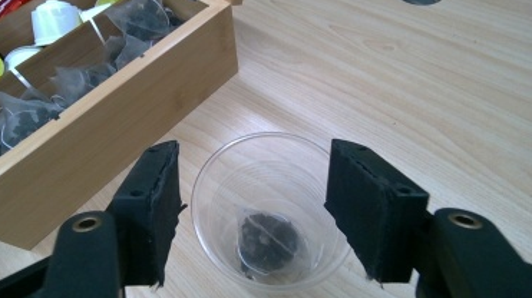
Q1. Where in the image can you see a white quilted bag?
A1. can't see any white quilted bag

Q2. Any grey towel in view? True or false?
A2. false

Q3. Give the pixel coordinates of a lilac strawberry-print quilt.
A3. no lilac strawberry-print quilt visible

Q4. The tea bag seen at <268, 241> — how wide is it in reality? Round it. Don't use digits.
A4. two inches

